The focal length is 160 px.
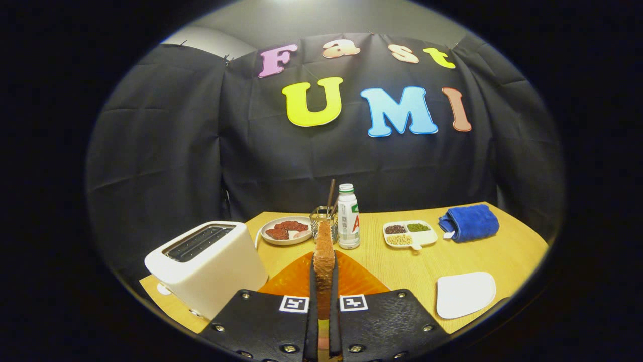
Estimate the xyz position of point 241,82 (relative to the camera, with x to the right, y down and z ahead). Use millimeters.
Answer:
(-506, -730, 694)

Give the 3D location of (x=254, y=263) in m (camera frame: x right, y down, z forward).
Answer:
(-0.137, 0.167, 0.266)

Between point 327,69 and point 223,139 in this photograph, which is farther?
point 223,139

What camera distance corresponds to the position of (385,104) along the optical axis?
62.7cm

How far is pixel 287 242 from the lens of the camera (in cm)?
45.4

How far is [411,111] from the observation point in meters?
0.61

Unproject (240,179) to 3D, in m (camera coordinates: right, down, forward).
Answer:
(-0.465, -0.049, 0.813)

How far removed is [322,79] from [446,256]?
94.8 centimetres

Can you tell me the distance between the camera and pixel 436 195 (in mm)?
679

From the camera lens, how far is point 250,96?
70.7cm

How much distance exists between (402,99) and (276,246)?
2.831 feet

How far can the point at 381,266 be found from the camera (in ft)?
1.10

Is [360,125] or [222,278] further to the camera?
[360,125]

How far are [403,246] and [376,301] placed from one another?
0.38 m

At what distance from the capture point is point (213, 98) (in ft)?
2.20

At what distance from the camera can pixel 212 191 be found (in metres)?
0.76

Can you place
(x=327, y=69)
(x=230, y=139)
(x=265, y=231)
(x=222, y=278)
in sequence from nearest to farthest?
(x=222, y=278), (x=265, y=231), (x=327, y=69), (x=230, y=139)

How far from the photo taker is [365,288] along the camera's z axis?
7.7 centimetres

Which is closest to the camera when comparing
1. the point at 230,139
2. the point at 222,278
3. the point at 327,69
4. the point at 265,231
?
the point at 222,278

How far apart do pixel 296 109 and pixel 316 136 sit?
0.636 ft

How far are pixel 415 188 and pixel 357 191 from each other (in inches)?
11.09

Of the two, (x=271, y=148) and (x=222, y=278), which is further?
(x=271, y=148)

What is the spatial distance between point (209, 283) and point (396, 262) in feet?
1.27
